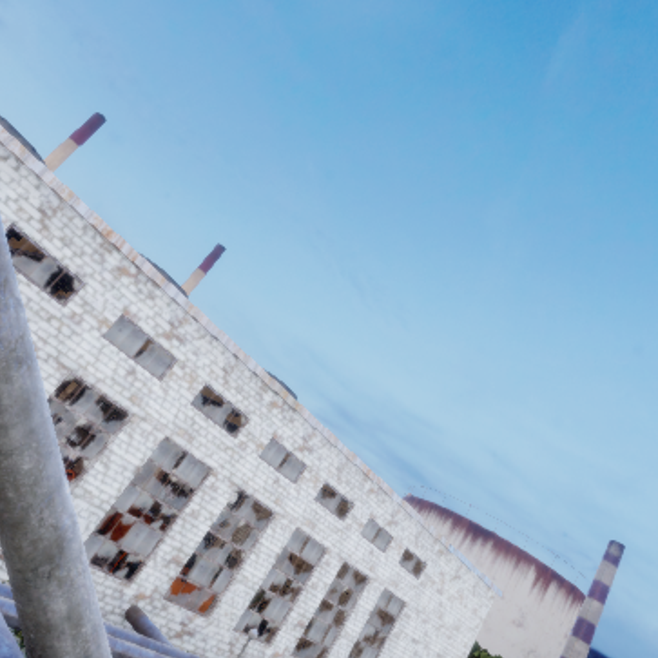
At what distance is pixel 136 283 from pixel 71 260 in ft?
7.62

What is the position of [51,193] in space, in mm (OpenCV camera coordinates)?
(-8716, -4343, 19180)

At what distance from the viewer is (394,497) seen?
3271 cm

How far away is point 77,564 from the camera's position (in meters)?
2.74

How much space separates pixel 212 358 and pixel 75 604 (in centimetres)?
2154

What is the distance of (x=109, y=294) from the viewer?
2091 centimetres

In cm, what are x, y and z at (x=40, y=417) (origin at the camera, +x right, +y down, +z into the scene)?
(-118, 37, 254)

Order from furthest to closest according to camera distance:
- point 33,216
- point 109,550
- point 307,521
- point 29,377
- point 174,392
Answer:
point 109,550
point 307,521
point 174,392
point 33,216
point 29,377

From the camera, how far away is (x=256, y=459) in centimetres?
2629

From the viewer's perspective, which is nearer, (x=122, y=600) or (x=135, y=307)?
(x=135, y=307)

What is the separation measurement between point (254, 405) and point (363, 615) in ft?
51.2

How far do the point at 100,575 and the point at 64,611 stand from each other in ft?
73.6

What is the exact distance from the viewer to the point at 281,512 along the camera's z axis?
2777cm

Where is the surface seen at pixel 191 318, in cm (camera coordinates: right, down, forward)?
(-523, -44, 2307)

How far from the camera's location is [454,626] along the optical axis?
39.7m

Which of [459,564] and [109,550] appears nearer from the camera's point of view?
[109,550]

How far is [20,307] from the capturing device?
246 cm

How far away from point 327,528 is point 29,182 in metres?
20.7

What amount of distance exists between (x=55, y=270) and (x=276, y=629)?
21979mm

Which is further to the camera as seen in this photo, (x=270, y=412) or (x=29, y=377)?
(x=270, y=412)

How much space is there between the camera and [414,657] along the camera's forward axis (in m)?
37.1

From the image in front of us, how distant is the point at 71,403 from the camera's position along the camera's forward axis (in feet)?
128

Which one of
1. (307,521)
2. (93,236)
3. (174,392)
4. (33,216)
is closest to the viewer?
(33,216)
